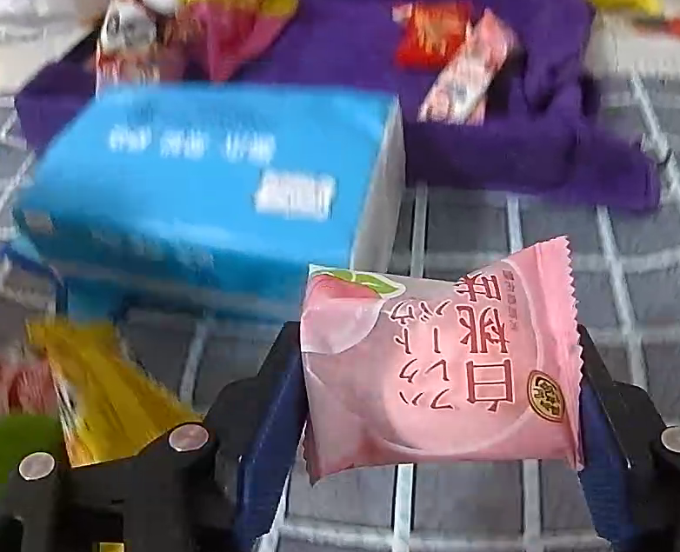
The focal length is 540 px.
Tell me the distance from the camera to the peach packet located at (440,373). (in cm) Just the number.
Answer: 10.4
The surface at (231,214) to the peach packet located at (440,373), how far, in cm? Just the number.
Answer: 10.0
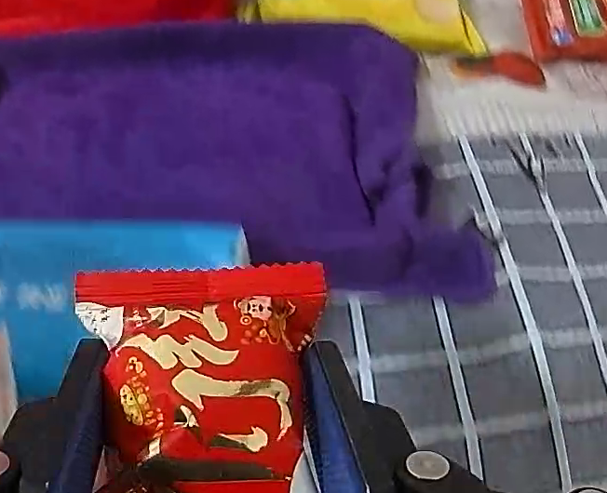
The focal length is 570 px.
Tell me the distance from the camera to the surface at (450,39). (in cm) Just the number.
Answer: 40.9
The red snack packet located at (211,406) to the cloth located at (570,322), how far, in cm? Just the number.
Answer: 23.2
